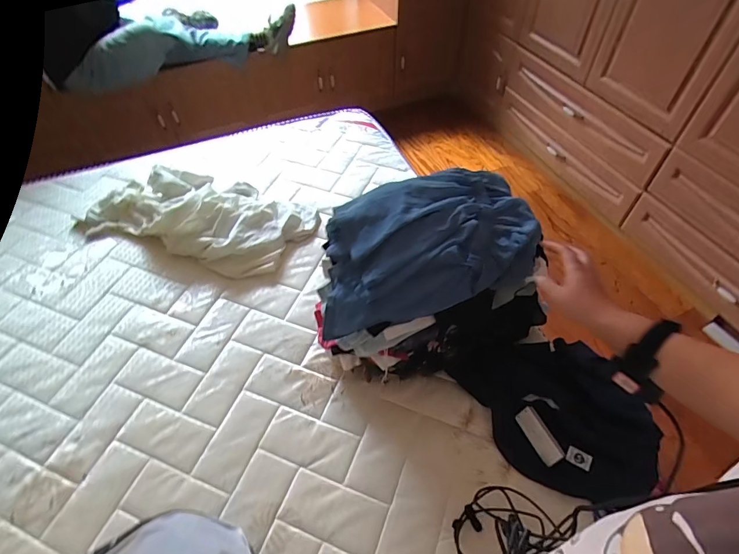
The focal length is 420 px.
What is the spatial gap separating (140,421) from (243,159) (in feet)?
3.107

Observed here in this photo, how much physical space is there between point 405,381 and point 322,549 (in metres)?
0.384

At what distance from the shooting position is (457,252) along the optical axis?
0.756 metres

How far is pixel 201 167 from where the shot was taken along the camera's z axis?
1487mm

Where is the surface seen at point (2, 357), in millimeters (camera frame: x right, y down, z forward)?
(-919, 201, 1042)

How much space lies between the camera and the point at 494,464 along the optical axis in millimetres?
890

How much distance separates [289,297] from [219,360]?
253 mm

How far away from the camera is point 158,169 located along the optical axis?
1367 mm

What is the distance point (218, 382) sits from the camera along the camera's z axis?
1016mm

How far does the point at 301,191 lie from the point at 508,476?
43.00 inches

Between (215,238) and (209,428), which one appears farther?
(215,238)

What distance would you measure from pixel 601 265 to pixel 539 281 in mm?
1370

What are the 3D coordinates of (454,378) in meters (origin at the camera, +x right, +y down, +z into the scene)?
(0.206, 0.246, 1.006)

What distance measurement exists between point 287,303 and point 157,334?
346mm

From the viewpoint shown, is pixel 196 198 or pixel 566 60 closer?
pixel 196 198

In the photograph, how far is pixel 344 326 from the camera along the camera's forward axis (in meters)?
0.805

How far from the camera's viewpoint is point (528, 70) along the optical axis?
200.7 cm

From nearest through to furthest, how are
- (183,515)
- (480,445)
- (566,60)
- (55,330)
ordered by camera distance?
(183,515) < (480,445) < (55,330) < (566,60)

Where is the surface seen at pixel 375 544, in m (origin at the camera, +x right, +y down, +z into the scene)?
(0.011, 0.520, 0.807)

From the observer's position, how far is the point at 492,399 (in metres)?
0.970

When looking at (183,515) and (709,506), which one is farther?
(183,515)

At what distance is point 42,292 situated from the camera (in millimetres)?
1159

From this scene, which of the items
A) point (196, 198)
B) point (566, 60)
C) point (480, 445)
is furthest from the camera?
point (566, 60)
